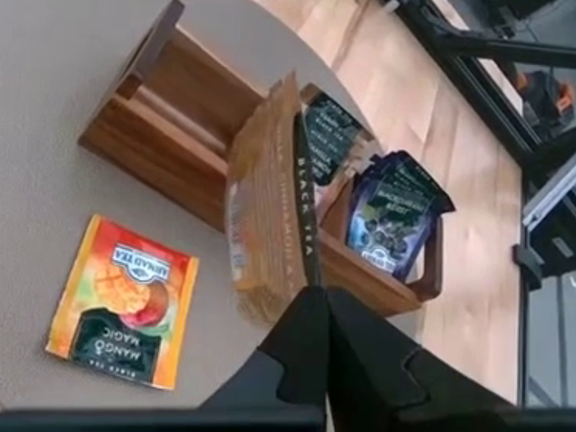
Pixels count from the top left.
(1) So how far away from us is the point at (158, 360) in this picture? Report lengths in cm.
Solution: Around 25.5cm
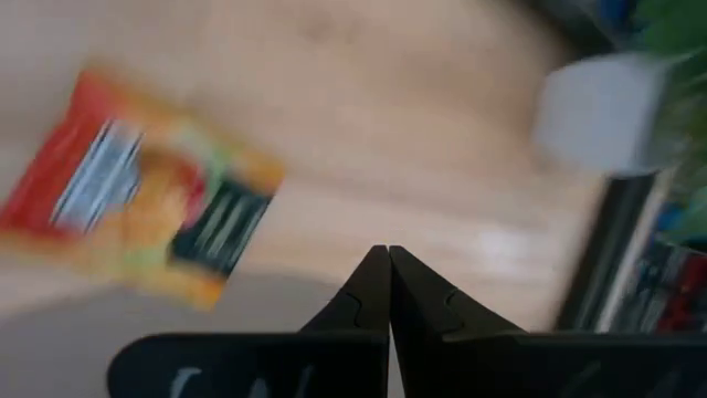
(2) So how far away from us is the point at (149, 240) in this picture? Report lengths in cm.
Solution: Around 12.9cm
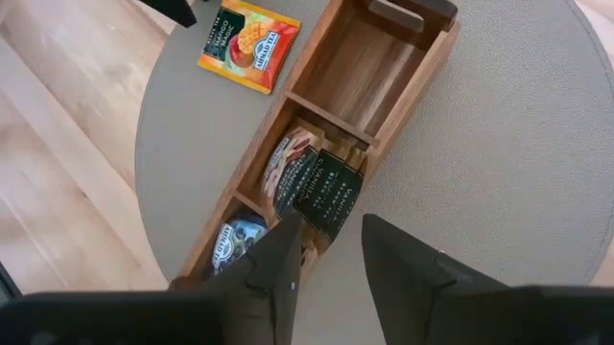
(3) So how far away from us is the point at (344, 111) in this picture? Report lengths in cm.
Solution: Around 23.5cm
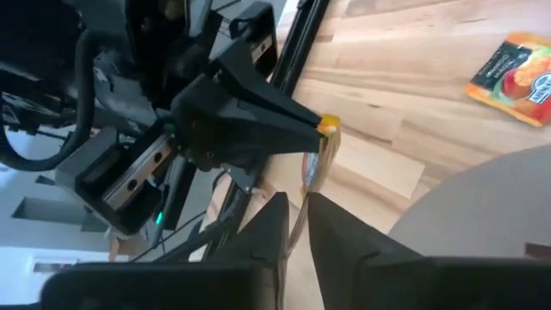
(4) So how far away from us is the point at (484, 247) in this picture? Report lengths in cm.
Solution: Around 23.4cm
